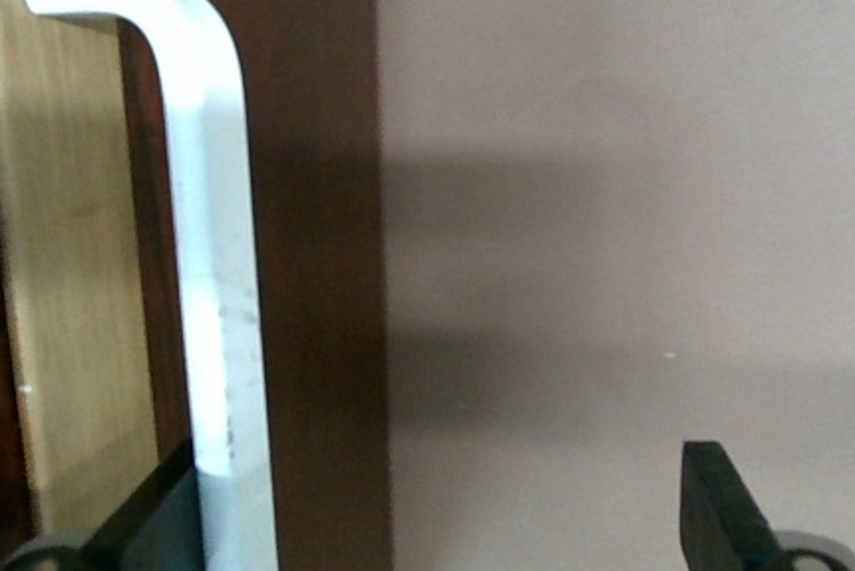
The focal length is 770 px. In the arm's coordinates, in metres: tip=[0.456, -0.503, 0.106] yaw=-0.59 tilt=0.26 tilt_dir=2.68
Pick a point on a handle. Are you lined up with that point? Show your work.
Handle: at (203, 92)
Spot straight below the gripper: (560, 326)
Offset right in the image ≈ -0.028 m
Offset up in the image ≈ 0.083 m
Image right, in the arm's axes = (cos(yaw), sin(yaw)) = (cos(-0.59), sin(-0.59)) = (0.831, -0.556)
Image up, in the arm's axes = (-sin(yaw), cos(yaw)) = (0.556, 0.831)
Move = offset right · image right + offset up · image up = -0.028 · (0.831, -0.556) + 0.083 · (0.556, 0.831) = (0.023, 0.085) m
New position = tip + move = (0.456, -0.503) + (0.023, 0.085) = (0.479, -0.418) m
Distance to move = √(0.023² + 0.085²) = 0.088 m
Lined up (within 0.02 m)? 0.088 ≥ 0.02, so no
